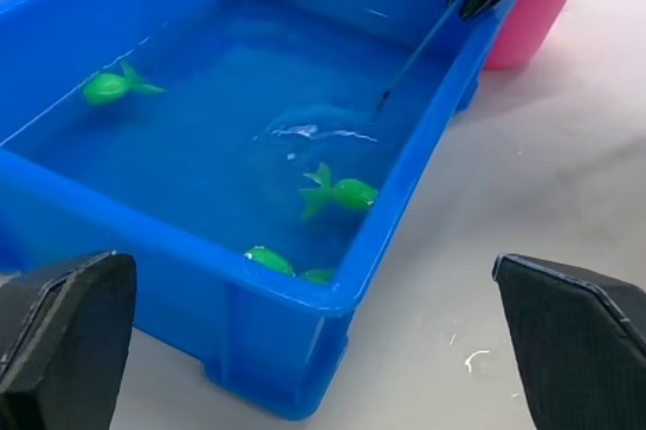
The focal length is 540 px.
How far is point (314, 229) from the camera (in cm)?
25.6
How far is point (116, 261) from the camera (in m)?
0.087
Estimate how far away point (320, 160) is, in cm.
28.4
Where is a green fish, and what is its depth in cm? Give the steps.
Position in the image: (350, 194)
Edges: (300, 193), (365, 183)
Apparent span = sqrt((365 - 300)**2 + (193 - 183)**2) = 66 px
Real span ~ 3.2 cm
Depth = focal length * real span / apparent span = 540 * 3.2 / 66 = 26.2 cm
